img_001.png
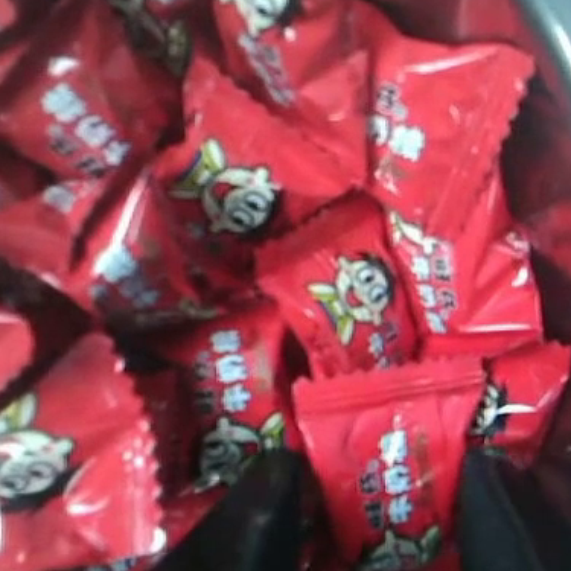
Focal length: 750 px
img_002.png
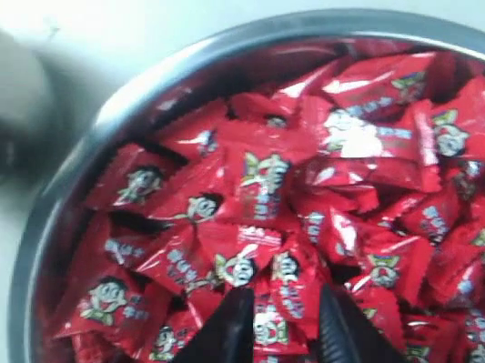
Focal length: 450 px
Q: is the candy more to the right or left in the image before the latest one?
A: right
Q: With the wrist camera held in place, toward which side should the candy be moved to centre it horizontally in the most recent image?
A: right
